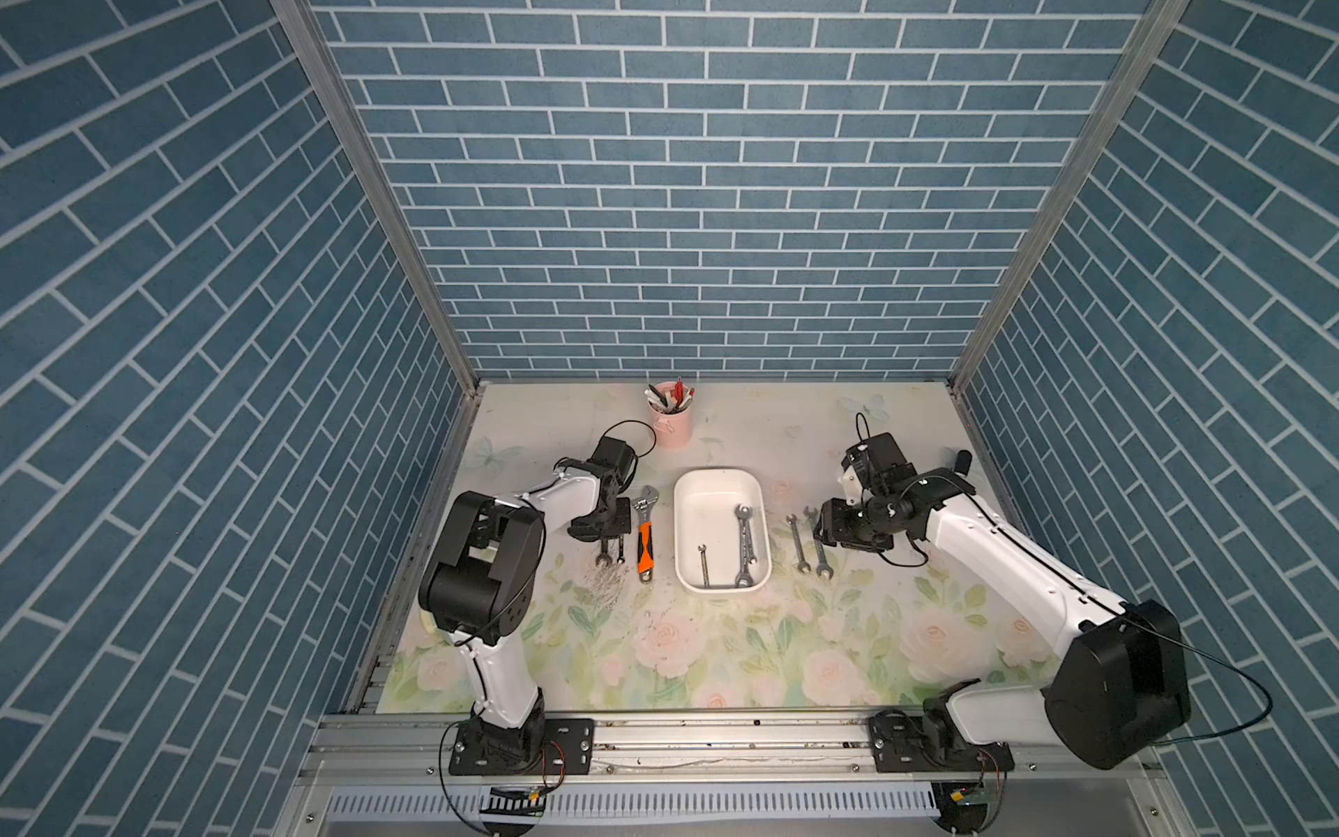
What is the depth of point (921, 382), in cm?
126.8
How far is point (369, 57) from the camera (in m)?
0.759
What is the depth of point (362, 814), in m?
0.706
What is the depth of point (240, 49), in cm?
63.0
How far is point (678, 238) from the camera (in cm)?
98.7
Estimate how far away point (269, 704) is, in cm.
67.7
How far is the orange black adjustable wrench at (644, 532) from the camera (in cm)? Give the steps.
True span ≈ 18.6 cm
Edges: (641, 578), (646, 485)
Span in the image = √((646 - 641)² + (578 - 485)²) = 93 px
Focal length ≈ 510 px
Distance = focal length · true span / span in the image = 510 · 18.6 / 93 = 102.0 cm
